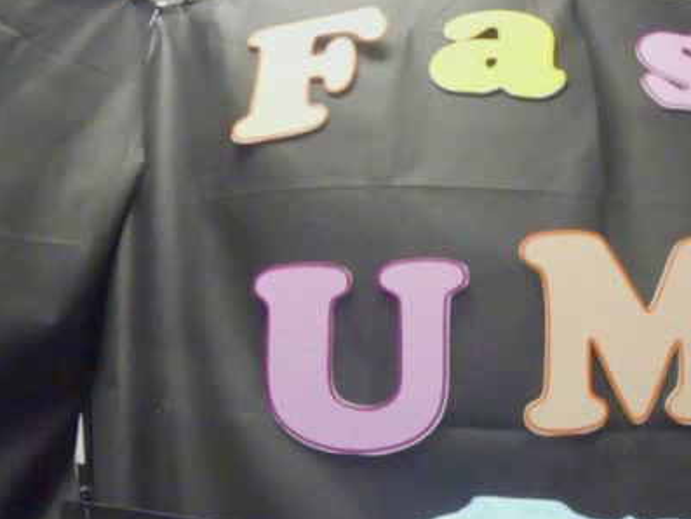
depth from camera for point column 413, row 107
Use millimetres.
approximately 893 mm
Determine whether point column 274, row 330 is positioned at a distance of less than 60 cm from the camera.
no
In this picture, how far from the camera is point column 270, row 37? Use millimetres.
approximately 1048 mm
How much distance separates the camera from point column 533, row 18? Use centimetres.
approximately 94.2 cm
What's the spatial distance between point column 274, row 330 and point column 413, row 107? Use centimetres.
approximately 45.4 cm
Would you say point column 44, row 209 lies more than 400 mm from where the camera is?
yes
